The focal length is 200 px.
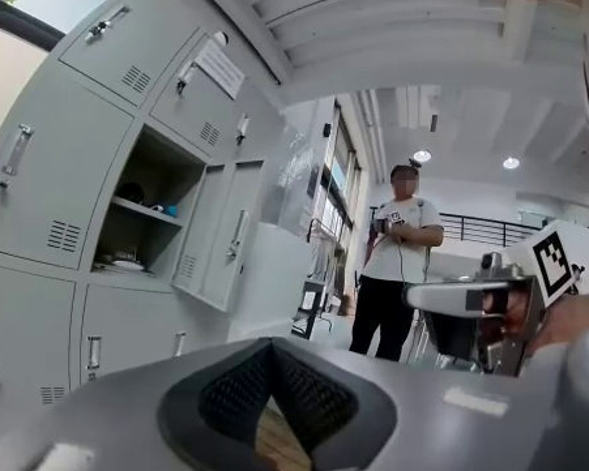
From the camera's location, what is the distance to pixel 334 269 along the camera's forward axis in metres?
3.18

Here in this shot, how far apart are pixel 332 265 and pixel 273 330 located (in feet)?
7.33

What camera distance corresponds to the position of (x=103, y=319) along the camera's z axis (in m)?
0.36

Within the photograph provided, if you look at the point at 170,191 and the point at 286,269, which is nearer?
the point at 170,191

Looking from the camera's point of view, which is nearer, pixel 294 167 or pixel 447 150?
pixel 294 167

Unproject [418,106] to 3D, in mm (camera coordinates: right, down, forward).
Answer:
(3547, -3634, 4632)

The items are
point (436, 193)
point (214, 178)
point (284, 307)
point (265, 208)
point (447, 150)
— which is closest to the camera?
point (214, 178)

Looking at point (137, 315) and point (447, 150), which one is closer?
point (137, 315)

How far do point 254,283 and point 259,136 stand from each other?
2.238 feet

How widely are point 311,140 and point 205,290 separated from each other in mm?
2425

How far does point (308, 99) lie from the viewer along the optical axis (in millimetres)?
1780

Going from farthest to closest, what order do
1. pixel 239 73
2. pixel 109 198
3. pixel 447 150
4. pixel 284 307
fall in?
1. pixel 447 150
2. pixel 284 307
3. pixel 239 73
4. pixel 109 198

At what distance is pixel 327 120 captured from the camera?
9.465ft

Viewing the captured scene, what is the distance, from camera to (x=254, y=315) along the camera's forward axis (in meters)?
0.87

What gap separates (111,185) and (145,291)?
1.019 feet

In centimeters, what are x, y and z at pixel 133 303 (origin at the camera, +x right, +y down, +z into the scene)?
(-45.2, 19.2, 43.5)

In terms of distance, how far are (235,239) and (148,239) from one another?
19.59 inches

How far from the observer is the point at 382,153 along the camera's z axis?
6624 millimetres

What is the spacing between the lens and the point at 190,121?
53.5 cm

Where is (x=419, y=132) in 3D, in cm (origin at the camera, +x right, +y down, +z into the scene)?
(404.3, -329.3, 548.3)

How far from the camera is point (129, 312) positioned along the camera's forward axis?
1.391ft

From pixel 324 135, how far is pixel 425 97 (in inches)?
159.35

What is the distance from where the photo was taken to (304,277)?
1.31 meters
